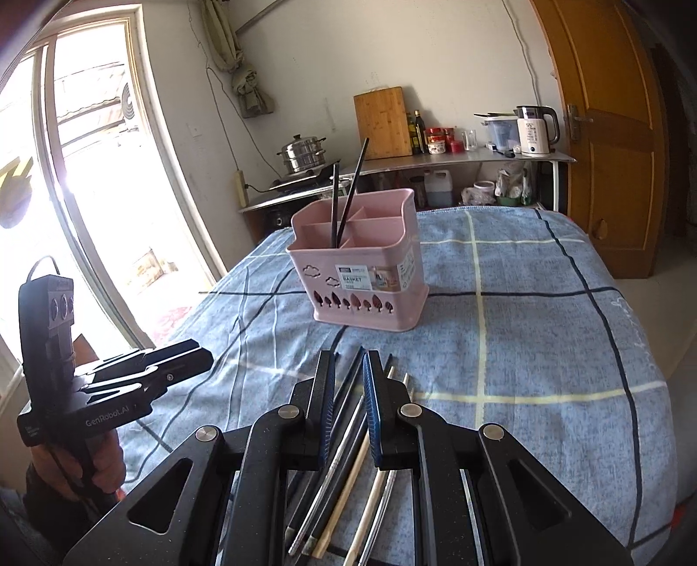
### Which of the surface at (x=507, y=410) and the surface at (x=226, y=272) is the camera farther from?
The surface at (x=226, y=272)

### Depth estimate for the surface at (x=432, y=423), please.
72 millimetres

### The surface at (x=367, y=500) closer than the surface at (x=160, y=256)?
Yes

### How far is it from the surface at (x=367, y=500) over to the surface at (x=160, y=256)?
4240 millimetres

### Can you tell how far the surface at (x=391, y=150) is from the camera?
1409 millimetres

